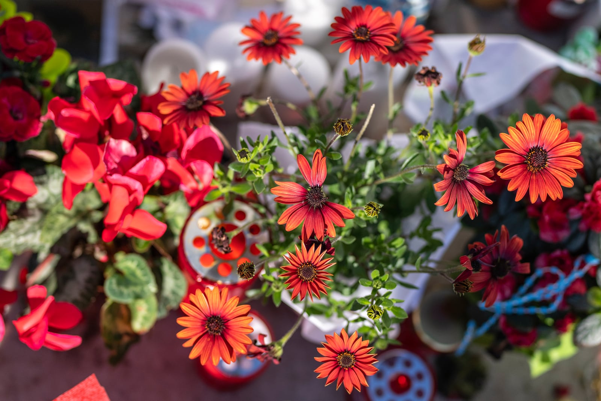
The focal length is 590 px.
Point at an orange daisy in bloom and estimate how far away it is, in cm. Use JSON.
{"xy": [538, 158], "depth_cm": 36.2}
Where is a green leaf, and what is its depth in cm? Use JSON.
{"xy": [171, 286], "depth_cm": 50.0}
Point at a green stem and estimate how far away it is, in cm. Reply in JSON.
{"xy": [390, 104], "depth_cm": 45.1}
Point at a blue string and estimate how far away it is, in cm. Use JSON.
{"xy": [529, 298], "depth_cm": 50.3}
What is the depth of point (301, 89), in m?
0.646
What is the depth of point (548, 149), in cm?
36.4
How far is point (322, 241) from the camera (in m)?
0.353
